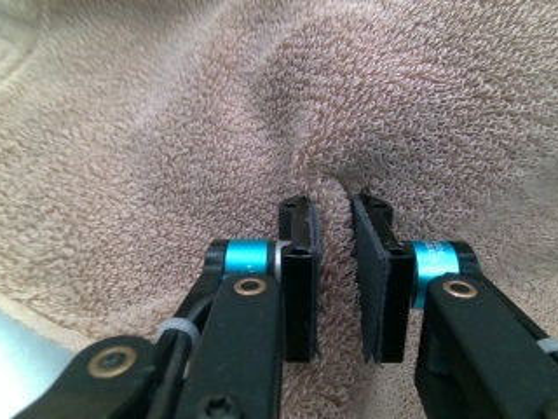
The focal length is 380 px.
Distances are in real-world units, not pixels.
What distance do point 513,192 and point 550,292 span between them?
0.115ft

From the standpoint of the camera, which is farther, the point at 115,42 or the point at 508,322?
the point at 115,42

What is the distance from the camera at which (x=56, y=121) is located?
170 mm

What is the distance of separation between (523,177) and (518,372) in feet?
0.285

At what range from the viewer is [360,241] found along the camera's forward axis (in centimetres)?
10.1

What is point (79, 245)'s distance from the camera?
137 mm

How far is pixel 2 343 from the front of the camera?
113 millimetres

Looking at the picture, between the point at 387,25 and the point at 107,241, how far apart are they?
0.400 ft

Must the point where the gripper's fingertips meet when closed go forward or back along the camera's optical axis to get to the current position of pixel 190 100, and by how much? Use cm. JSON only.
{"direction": "forward", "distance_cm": 5.1}

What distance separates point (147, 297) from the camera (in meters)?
0.127

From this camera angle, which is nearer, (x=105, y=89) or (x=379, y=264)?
(x=379, y=264)

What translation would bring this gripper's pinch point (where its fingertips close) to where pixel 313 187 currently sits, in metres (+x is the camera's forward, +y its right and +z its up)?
(0.008, -0.004, 0.014)

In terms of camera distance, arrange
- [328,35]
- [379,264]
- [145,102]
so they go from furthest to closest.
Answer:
[145,102], [328,35], [379,264]

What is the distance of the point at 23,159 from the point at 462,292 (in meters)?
0.170

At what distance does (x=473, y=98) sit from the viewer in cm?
11.4

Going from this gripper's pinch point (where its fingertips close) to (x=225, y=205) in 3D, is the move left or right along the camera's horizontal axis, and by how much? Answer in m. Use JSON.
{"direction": "left", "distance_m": 0.034}

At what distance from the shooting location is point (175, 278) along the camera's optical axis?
0.132m

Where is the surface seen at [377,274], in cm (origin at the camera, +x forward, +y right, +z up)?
(8.3, 2.2, -1.5)

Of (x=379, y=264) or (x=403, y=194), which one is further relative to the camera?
(x=403, y=194)

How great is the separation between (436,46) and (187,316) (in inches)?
4.30

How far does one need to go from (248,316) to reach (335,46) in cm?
9.8

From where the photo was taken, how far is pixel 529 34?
11.2 centimetres

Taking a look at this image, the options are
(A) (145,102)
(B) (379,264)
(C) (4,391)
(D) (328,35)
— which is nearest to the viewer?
(B) (379,264)

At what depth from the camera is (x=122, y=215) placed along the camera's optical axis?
14.6 cm

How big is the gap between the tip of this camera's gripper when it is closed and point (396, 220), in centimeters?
2.8

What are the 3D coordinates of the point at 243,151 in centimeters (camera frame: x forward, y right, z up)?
(14.5, -1.3, 2.2)

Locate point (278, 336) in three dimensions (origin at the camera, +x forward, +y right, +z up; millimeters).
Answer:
(61, 0, -20)
